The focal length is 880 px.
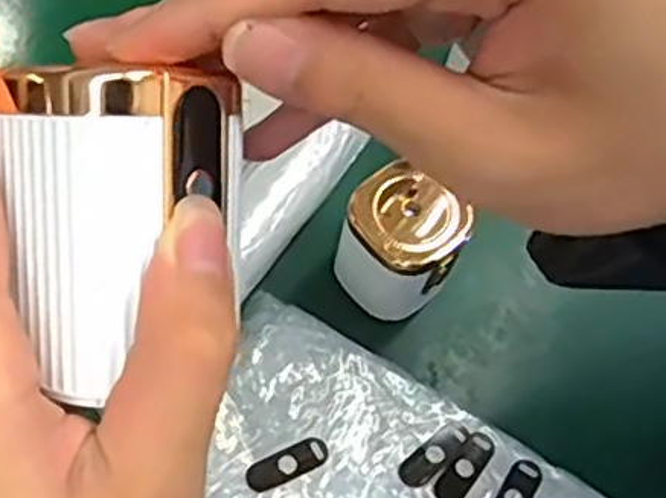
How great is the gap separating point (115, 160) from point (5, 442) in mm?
61

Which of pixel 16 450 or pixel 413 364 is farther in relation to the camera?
pixel 413 364

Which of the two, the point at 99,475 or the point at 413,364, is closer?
the point at 99,475

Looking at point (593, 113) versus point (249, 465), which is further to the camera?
point (249, 465)

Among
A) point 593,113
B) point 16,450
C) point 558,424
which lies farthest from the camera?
point 558,424

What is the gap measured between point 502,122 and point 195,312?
77mm

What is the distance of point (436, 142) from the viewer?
19.6 cm

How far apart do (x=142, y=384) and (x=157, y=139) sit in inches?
2.01

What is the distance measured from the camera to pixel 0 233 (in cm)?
18.2

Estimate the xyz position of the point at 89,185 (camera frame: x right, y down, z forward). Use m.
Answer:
(-0.051, -0.013, 0.179)

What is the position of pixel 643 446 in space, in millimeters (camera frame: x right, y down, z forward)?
(158, 102, 477)

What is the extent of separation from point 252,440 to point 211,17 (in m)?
0.276

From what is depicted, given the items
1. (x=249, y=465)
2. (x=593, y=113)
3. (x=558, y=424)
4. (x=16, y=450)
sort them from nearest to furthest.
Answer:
(x=16, y=450) → (x=593, y=113) → (x=249, y=465) → (x=558, y=424)

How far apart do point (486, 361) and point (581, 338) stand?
5.0 cm

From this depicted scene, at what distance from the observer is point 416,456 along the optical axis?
0.430m

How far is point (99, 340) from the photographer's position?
18.3 centimetres

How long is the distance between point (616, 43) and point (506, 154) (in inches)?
1.18

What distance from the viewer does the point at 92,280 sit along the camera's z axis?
182 millimetres

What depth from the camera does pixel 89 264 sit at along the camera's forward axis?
0.181 metres

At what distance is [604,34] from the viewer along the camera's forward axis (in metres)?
0.180

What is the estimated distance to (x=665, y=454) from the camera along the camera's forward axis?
1.555ft

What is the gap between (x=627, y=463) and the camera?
480 millimetres

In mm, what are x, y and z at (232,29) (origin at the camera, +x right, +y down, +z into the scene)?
(-21, -45, 182)
